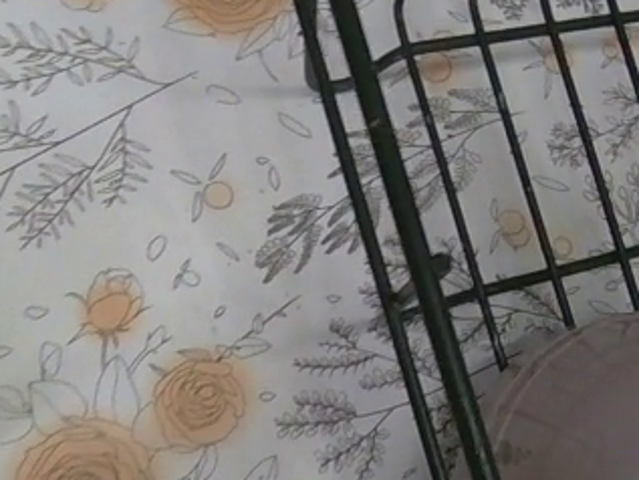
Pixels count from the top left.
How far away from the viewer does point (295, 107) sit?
26.9 cm
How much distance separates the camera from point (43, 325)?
23.7 cm
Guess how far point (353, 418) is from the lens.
24.3 cm
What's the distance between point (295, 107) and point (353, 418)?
10.4 cm
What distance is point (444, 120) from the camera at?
27.7 cm
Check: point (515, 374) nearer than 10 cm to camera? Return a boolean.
false
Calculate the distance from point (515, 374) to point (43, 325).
13.8 cm
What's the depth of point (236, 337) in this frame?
24.5 cm
